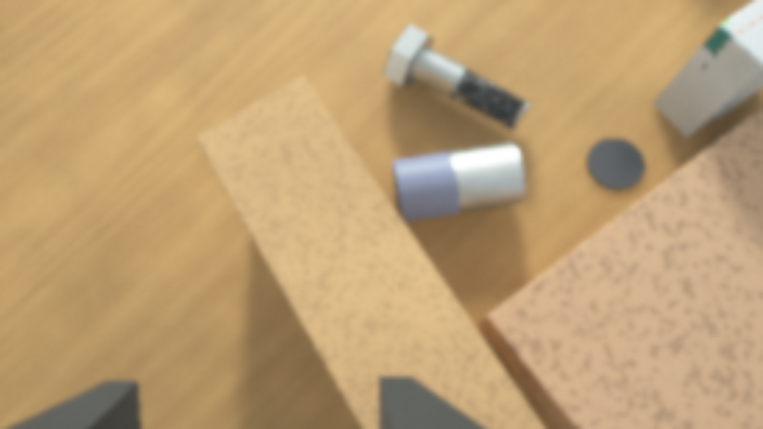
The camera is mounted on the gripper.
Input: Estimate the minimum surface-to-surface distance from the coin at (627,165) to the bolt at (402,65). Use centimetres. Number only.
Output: 3
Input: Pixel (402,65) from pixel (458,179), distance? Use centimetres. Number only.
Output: 6
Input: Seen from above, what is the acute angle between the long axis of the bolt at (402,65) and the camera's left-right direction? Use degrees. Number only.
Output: 33
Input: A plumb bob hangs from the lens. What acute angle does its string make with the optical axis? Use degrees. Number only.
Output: 17
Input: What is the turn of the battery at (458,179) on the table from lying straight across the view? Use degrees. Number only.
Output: 8
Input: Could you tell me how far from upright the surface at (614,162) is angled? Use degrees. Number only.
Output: 90
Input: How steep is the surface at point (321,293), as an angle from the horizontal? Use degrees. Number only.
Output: 0
